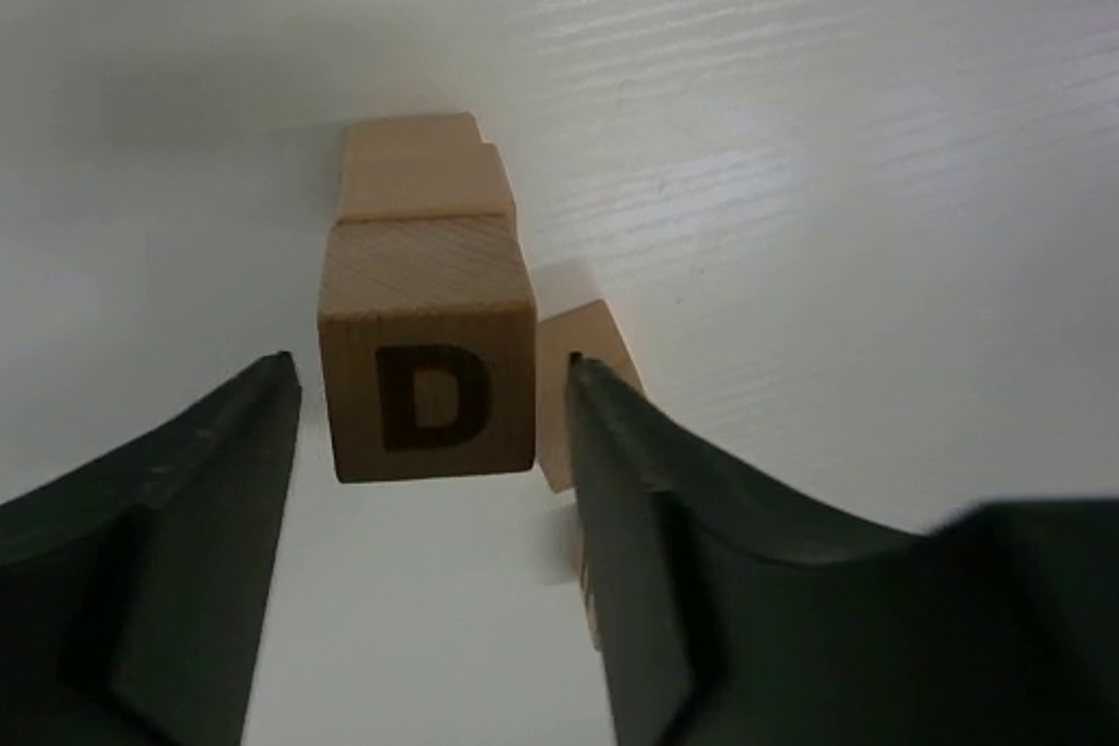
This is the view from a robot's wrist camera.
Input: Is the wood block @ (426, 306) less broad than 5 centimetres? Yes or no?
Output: Yes
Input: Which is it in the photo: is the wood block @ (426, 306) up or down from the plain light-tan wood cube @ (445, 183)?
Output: down
